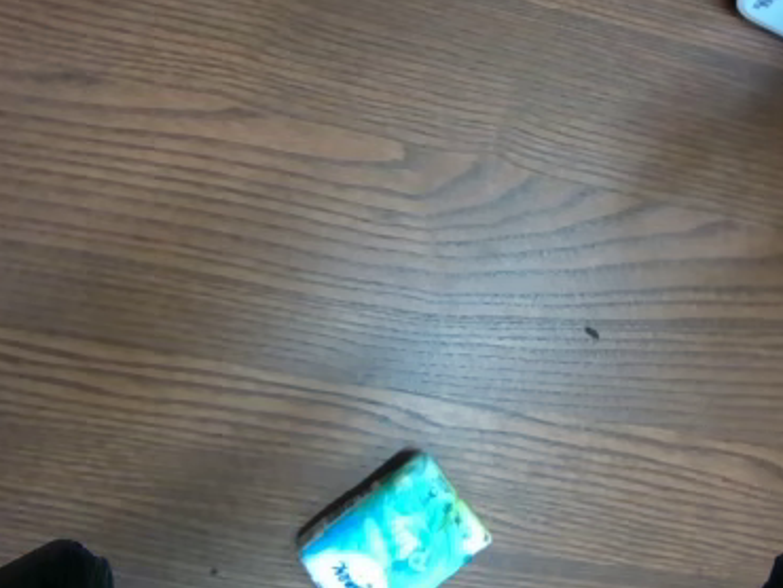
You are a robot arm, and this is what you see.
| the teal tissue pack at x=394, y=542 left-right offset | 15 millimeters to the left |
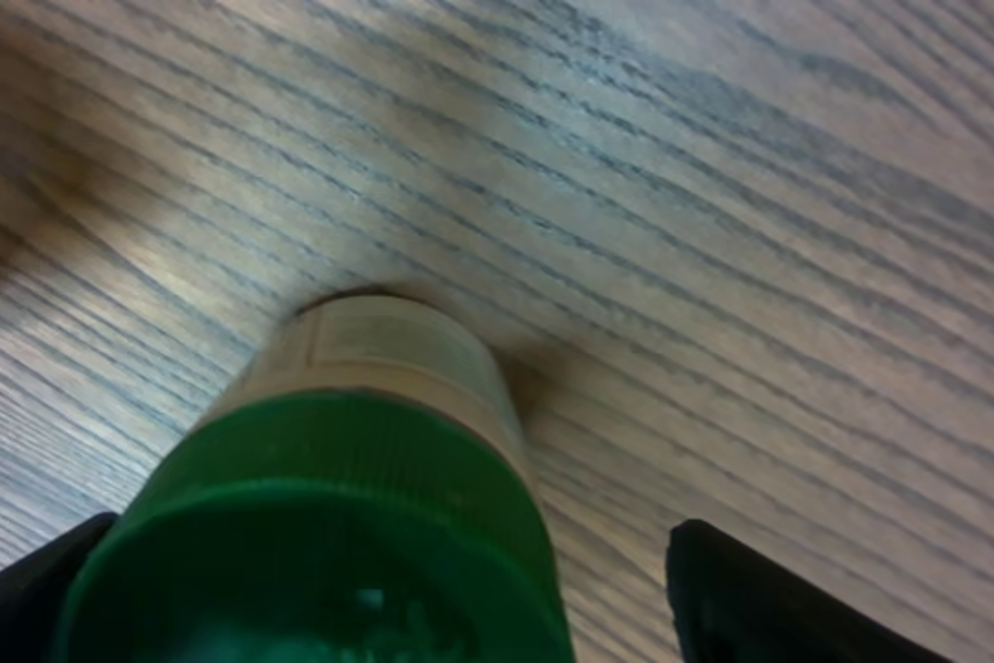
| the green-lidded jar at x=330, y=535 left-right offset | 8 millimeters to the left |
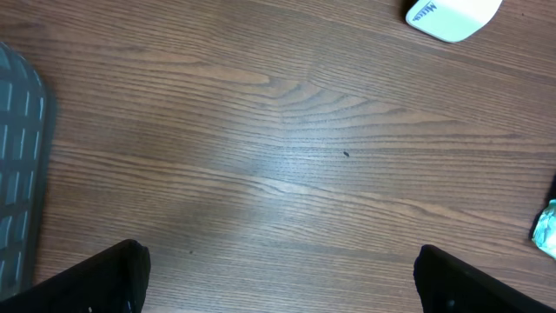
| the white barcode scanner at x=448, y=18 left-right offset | 208 millimeters to the right |
